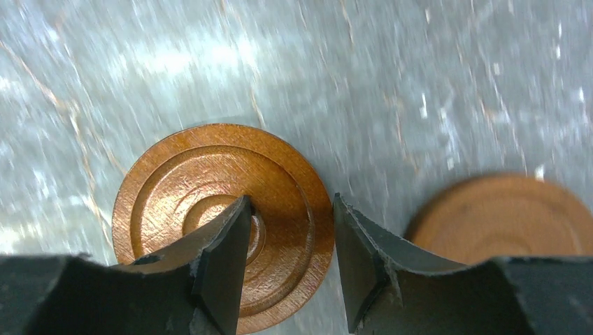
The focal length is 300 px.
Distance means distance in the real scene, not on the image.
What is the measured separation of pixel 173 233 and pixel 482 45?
18.4 centimetres

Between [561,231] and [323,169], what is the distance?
0.429ft

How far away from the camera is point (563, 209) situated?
0.157 meters

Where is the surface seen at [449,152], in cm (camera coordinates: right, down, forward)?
(8.2, -0.9, 15.9)

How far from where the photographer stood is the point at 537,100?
6.19 inches

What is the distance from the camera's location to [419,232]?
154 millimetres

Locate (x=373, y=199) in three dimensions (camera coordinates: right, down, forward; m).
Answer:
(0.042, 0.016, 0.161)

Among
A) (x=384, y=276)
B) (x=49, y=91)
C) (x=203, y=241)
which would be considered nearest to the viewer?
(x=384, y=276)

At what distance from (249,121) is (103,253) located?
105mm

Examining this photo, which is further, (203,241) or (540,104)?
(540,104)

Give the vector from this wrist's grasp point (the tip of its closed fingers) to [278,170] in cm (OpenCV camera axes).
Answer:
(-0.7, -1.6, 0.2)

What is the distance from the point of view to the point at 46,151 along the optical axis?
0.150 m

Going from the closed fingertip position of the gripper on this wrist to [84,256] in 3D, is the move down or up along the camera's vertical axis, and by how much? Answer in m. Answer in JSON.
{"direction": "down", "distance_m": 0.030}

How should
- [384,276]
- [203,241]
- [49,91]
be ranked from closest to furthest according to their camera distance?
1. [384,276]
2. [203,241]
3. [49,91]

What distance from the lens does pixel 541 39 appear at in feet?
0.502

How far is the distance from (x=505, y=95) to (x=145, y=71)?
0.603ft

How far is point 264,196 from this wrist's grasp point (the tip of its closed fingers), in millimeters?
14

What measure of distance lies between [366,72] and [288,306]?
127mm

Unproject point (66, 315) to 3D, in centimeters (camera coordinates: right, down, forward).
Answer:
(-2.6, 1.7, 3.4)

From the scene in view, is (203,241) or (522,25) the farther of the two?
(522,25)

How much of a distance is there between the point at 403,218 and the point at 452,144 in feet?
0.153

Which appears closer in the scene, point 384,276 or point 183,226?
point 384,276

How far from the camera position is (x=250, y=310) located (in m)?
0.158

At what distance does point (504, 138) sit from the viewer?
15.9 cm

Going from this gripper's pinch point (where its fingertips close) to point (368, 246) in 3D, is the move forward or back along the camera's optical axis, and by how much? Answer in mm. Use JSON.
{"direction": "back", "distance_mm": 65}

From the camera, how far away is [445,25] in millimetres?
150

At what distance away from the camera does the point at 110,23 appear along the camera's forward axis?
5.64 inches
